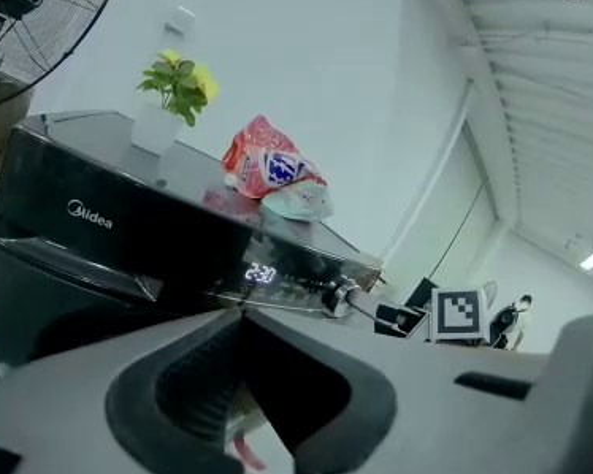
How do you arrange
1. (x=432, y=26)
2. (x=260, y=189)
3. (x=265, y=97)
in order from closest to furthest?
(x=260, y=189) < (x=265, y=97) < (x=432, y=26)

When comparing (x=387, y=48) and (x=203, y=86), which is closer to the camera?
(x=203, y=86)

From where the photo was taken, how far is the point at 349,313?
42.5 centimetres

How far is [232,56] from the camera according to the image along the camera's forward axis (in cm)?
75.5

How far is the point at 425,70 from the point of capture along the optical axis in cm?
133.1

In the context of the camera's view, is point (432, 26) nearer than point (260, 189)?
No

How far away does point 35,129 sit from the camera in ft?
0.39

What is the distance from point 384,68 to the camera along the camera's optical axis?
1.15 meters

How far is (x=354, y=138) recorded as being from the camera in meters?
1.27

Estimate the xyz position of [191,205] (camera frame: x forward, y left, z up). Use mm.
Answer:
(215, 102, 29)

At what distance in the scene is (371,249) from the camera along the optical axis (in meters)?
1.87

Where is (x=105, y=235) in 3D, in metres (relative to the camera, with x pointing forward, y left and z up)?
(0.183, 0.180, -0.005)

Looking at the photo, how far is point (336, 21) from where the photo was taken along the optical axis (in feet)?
2.91

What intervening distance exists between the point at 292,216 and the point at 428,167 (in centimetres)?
182.9

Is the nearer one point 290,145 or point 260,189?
point 260,189

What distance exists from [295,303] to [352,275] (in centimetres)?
12.0

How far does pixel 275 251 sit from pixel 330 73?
1.09m

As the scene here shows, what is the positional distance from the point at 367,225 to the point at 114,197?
1.65m

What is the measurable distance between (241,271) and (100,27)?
98.2 centimetres

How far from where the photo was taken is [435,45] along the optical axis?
128.2 cm

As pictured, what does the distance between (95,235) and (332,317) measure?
372 millimetres

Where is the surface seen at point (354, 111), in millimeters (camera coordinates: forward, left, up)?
(1182, -333, 649)

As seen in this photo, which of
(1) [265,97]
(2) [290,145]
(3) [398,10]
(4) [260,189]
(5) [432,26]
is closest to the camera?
(4) [260,189]
